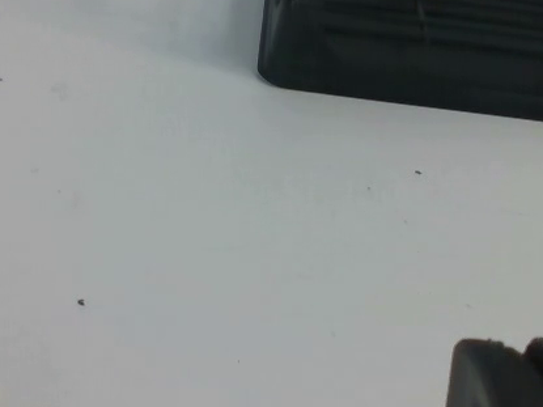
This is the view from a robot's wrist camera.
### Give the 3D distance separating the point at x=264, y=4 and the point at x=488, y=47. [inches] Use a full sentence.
The 3D distance between the point at x=264, y=4 and the point at x=488, y=47 comes to 4.9 in.

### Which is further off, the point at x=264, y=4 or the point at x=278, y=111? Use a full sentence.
Of the point at x=264, y=4 and the point at x=278, y=111, the one sitting further away is the point at x=264, y=4.

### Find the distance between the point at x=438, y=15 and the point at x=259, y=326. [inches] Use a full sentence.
Between the point at x=438, y=15 and the point at x=259, y=326, the distance is 8.0 in.

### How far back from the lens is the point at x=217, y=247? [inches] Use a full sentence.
The z-distance from the camera to the point at x=217, y=247 is 12.4 in.

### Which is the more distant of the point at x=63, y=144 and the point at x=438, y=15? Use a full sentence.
Depth comparison of the point at x=63, y=144 and the point at x=438, y=15: the farther is the point at x=438, y=15.

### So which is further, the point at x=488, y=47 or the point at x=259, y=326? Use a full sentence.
Of the pair the point at x=488, y=47 and the point at x=259, y=326, the one farther out is the point at x=488, y=47.

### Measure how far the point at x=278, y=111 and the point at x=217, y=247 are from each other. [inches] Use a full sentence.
Going straight from the point at x=278, y=111 to the point at x=217, y=247 covers 3.7 in.

